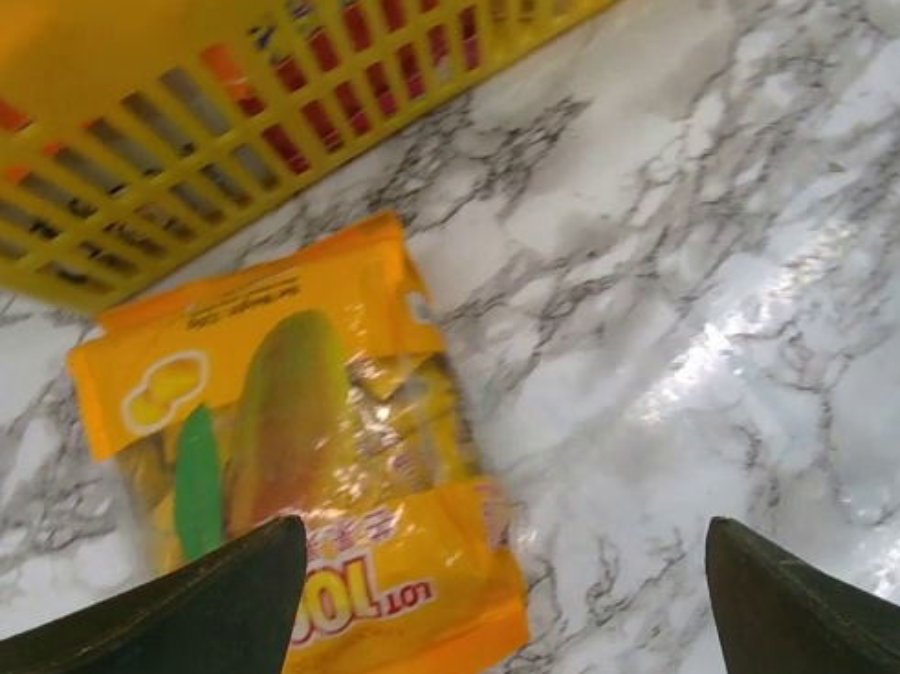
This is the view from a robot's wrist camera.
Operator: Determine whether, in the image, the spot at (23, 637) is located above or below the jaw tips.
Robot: below
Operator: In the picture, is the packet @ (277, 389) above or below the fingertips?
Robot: above
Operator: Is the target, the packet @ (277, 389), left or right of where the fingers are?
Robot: left
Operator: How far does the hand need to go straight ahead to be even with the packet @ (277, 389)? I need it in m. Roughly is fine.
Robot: 0.09
